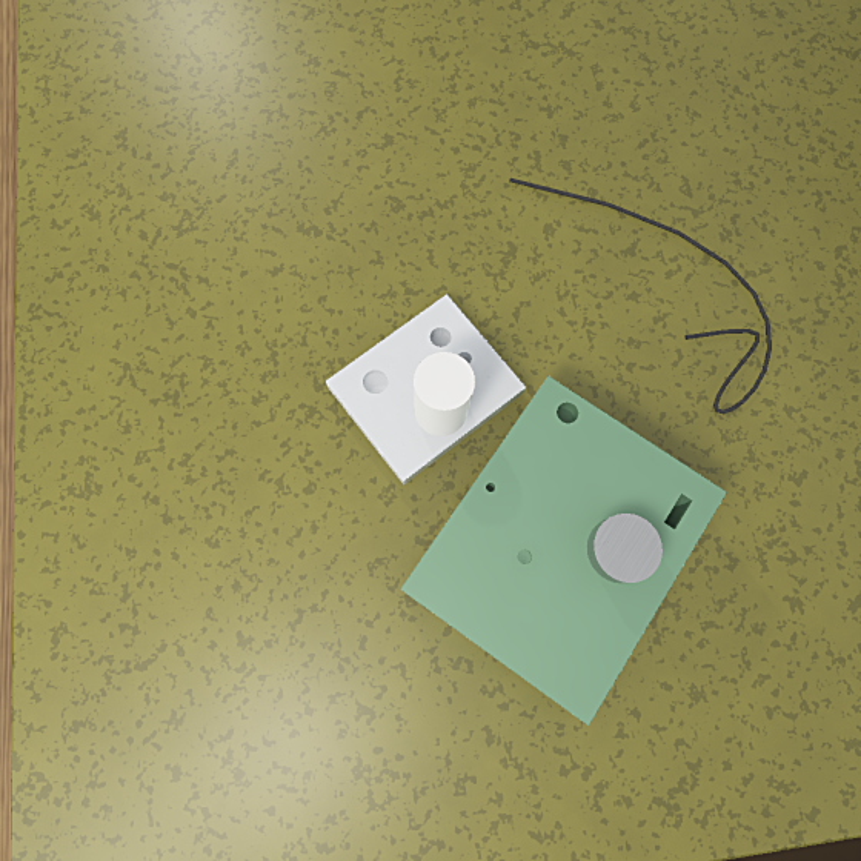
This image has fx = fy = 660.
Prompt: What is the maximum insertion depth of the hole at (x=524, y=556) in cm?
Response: 0.4 centimeters

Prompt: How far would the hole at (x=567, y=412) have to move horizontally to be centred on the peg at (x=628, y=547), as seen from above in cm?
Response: 9.3 centimeters

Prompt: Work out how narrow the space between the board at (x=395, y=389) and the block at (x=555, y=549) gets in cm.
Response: 0.9 centimeters

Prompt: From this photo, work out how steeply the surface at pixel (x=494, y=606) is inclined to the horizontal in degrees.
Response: 0°

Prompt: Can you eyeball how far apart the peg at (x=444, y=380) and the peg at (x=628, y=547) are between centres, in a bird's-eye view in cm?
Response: 14.8 centimeters

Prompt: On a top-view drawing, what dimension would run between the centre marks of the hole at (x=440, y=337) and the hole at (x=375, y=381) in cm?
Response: 5.8 centimeters

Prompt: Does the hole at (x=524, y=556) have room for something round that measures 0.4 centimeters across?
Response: yes

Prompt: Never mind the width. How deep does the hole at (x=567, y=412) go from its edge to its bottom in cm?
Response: 1.5 centimeters

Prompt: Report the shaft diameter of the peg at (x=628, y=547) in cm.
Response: 4.1 centimeters

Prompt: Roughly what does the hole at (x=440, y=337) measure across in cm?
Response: 1.6 centimeters

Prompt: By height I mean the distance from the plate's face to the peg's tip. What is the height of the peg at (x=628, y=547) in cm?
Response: 1.8 centimeters

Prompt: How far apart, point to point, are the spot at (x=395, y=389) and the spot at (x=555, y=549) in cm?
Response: 15.6 centimeters

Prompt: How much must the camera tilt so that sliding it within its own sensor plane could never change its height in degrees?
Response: 14°

